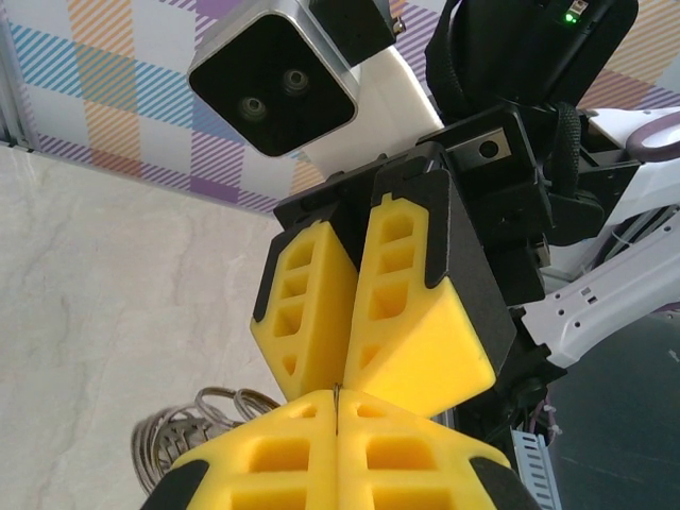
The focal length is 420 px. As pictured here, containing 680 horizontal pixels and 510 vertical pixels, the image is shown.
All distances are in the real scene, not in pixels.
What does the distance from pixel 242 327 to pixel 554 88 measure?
1.426 ft

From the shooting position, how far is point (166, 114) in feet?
2.16

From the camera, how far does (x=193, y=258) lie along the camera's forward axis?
582 mm

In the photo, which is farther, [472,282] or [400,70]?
[400,70]

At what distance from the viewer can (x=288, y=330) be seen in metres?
0.12

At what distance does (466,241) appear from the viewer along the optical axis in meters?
0.11

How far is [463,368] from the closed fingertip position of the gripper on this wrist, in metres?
0.03

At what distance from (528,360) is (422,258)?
375mm

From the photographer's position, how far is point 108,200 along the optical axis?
619 mm

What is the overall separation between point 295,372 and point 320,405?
0.03 meters

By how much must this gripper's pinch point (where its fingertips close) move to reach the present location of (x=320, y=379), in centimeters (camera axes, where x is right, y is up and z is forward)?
(-0.4, 0.3, 1.6)

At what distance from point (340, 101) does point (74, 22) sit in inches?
25.36

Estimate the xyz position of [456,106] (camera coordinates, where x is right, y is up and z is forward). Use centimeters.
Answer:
(5.2, 6.4, 17.6)

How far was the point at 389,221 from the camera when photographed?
12.0 cm

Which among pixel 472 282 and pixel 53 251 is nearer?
pixel 472 282

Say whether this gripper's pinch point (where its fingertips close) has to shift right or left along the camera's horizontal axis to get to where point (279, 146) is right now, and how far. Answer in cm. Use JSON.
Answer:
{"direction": "left", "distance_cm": 1.9}

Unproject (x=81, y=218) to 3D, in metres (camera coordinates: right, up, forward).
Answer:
(-0.354, 0.053, 0.580)

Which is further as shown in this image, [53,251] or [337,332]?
[53,251]

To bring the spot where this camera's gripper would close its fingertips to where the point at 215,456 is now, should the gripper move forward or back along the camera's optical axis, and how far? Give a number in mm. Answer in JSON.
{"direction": "back", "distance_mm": 28}

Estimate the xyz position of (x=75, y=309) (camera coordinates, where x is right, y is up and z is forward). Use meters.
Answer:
(-0.300, -0.062, 0.482)

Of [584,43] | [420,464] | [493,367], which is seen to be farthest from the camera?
[584,43]

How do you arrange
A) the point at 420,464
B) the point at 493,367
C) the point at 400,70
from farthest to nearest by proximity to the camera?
the point at 400,70 > the point at 493,367 > the point at 420,464

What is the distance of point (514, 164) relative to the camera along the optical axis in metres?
0.14

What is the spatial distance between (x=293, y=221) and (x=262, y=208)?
0.61 meters

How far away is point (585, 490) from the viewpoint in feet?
1.58

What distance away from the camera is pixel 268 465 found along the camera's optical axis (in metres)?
0.07

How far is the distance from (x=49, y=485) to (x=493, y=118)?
1.468 feet
